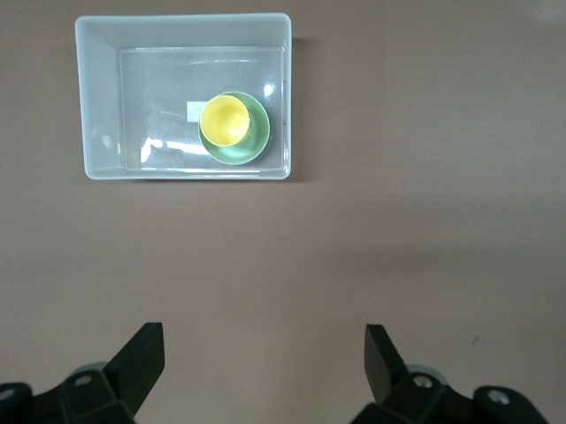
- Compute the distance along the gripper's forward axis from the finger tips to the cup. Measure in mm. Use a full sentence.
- Moving straight along its axis, the tool tip reaches the level of the cup after 398 mm.
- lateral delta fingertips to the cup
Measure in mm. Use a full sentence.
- Seen from the wrist camera, the cup is offset from the fingertips by 87 mm to the left.
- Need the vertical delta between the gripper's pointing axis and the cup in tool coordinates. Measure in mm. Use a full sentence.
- In the gripper's frame, the cup sits relative to its pointing line, up or down, at 185 mm up.
